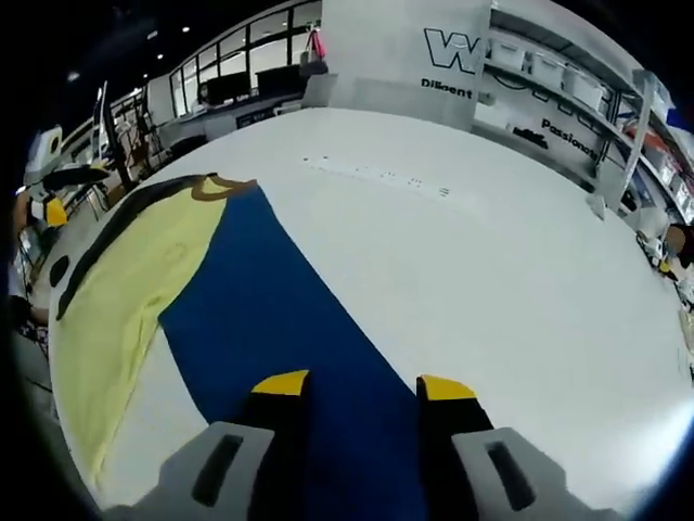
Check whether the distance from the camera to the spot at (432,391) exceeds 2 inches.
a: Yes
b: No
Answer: a
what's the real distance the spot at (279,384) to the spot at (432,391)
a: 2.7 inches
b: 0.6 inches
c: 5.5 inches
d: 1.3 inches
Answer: a
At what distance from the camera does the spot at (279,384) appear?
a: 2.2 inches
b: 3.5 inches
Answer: b
